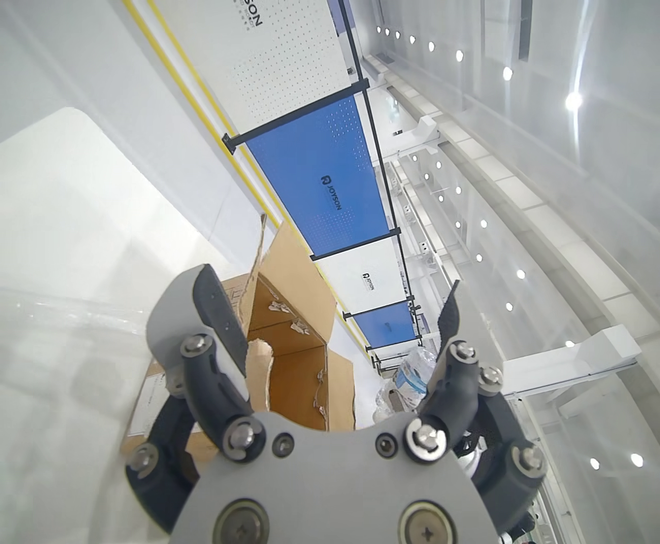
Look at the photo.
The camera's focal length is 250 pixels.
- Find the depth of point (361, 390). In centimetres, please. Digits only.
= 380.8
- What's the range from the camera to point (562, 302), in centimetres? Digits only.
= 463.1
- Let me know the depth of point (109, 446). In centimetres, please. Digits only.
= 26.6
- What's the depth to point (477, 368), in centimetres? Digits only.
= 7.7
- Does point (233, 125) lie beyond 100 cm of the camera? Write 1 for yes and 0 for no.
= 1
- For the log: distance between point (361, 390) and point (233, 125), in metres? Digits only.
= 3.777
